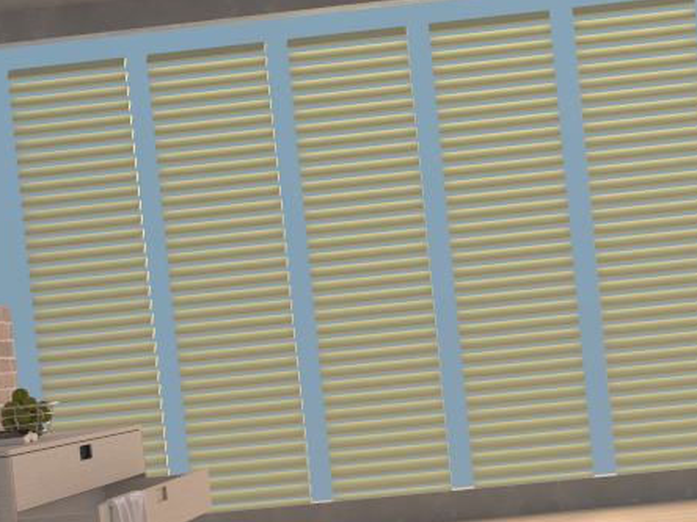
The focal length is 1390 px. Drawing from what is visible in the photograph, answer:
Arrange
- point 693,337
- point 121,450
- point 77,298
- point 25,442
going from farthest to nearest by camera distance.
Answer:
point 77,298, point 693,337, point 121,450, point 25,442

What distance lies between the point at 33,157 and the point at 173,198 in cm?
66

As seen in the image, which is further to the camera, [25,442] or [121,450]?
[121,450]

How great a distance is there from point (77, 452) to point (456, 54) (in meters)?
2.95

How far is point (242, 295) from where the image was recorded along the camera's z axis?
250 inches

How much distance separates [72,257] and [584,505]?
101 inches

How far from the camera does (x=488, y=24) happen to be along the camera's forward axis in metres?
6.26

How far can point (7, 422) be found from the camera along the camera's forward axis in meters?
4.30

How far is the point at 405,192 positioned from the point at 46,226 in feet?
5.39

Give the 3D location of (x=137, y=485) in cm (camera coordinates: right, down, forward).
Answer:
(-70, 75, 466)

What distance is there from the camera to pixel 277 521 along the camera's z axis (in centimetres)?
624

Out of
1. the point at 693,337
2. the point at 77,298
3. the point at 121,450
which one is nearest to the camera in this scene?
the point at 121,450

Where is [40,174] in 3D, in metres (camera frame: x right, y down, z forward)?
(-1.38, -0.38, 6.52)

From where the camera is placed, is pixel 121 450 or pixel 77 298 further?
pixel 77 298

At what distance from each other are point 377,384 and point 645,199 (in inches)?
57.1

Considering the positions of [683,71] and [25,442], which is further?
[683,71]

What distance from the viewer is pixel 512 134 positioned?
6.23m

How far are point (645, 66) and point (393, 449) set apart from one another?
203cm

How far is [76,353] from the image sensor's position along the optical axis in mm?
6456

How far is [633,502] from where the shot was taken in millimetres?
6012

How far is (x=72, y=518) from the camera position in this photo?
355cm

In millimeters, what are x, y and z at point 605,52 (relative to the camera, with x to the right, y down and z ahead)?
(1136, -921, 6189)

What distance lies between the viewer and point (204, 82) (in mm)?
6440
